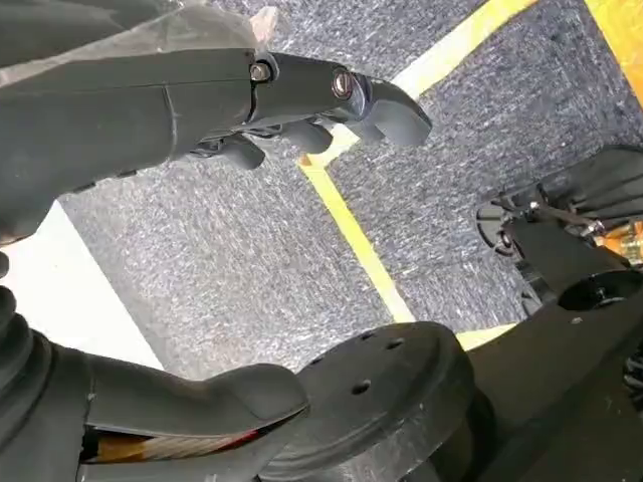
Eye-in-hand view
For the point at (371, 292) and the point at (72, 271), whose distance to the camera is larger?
the point at (72, 271)
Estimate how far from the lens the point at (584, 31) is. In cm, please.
49.4 cm
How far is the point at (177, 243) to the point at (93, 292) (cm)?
60.0 cm
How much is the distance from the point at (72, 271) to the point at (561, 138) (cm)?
149.9 cm
